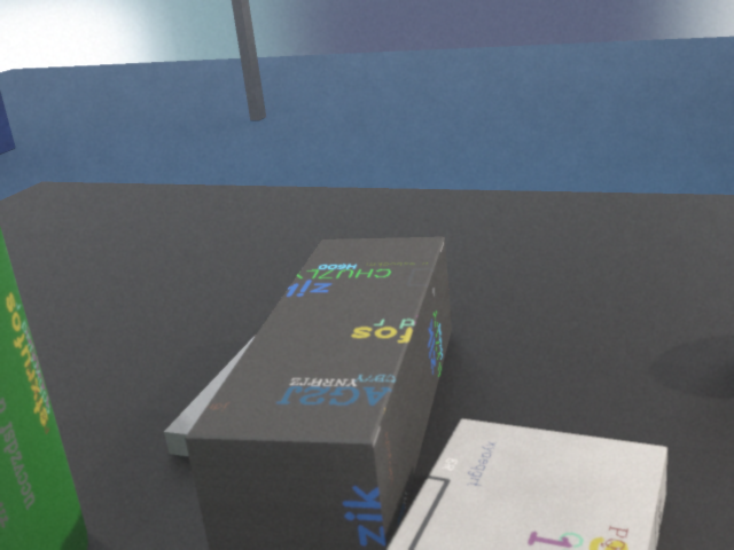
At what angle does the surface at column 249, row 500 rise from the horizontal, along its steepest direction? 90 degrees
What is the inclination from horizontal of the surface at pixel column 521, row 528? 0 degrees
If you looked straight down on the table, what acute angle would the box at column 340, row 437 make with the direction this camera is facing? 14 degrees
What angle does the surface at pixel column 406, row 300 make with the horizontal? 0 degrees
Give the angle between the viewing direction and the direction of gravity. 67 degrees
